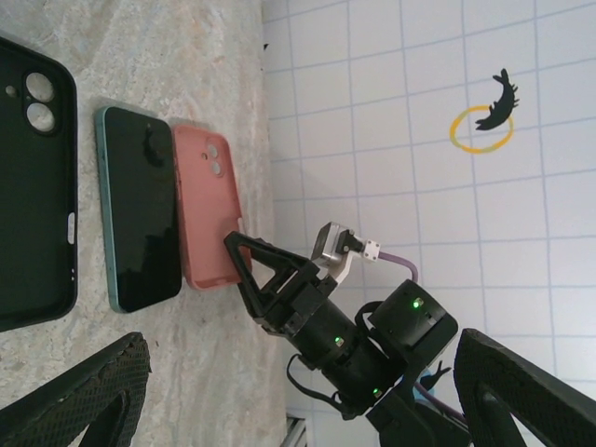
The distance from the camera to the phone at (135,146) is 0.268 meters.
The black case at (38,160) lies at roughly 0.205 meters from the camera.
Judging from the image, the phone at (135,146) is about 0.145 meters long.
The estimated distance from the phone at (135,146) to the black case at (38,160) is 0.072 meters.
